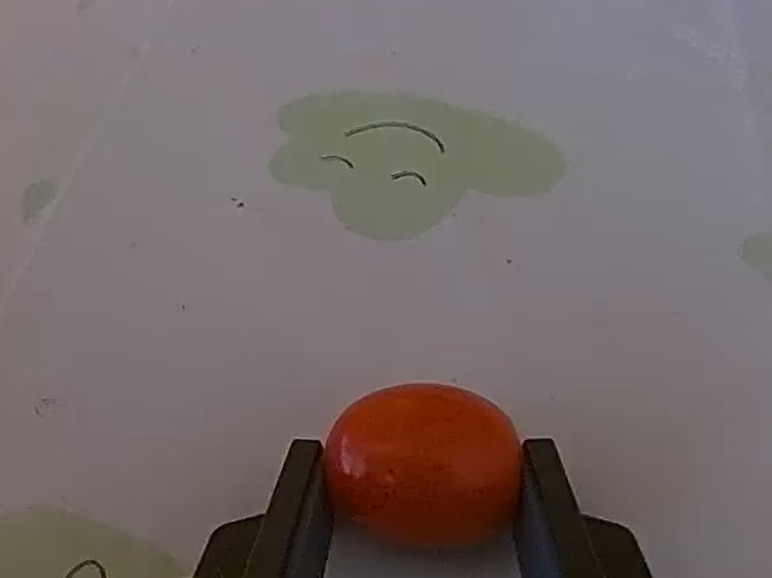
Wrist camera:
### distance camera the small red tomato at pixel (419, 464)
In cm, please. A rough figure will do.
11 cm.

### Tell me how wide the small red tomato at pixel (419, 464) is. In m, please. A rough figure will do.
0.03 m.

